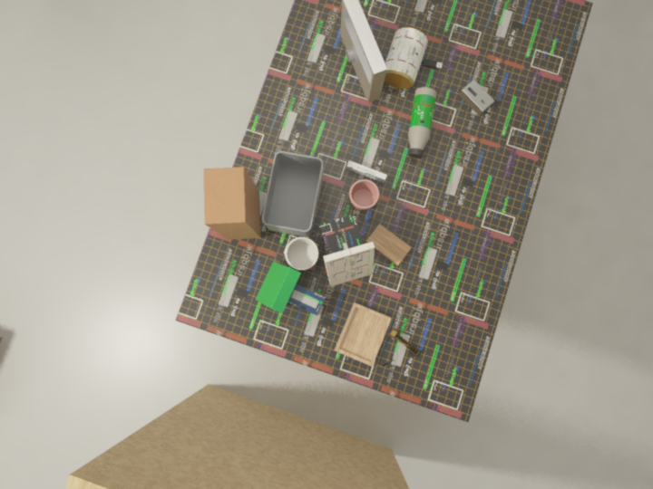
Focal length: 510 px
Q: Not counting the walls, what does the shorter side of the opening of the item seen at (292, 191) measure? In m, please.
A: 0.10
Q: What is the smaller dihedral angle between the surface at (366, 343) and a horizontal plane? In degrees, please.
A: 0
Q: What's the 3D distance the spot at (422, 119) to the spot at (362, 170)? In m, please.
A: 0.17
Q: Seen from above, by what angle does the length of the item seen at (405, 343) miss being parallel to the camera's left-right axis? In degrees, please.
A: 40
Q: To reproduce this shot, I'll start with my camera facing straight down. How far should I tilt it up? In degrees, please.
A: 7
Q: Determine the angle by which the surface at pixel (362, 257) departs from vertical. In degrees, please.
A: 13
